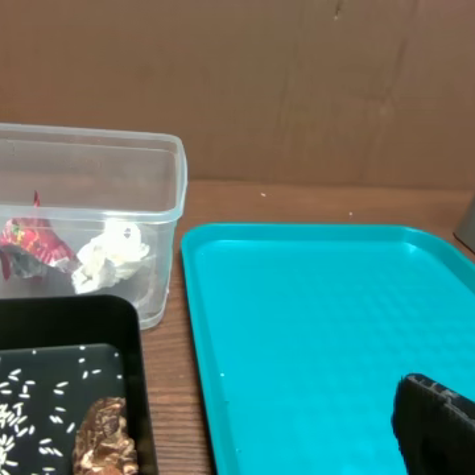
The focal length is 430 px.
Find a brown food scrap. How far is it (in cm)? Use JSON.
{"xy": [103, 454], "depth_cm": 22.7}
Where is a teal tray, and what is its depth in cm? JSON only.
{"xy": [338, 308], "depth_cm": 38.5}
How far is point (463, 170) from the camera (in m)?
0.651
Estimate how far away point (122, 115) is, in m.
0.566
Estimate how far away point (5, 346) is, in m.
0.308
